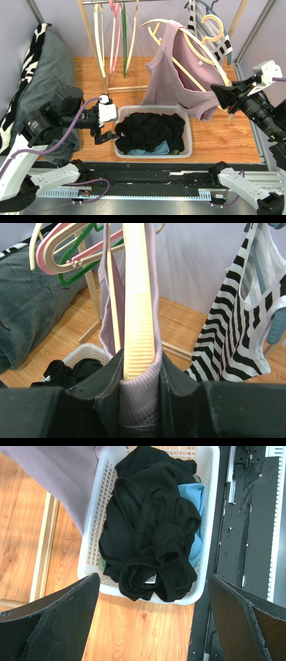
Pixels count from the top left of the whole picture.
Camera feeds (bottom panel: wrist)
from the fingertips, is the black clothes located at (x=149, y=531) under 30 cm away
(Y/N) Y.
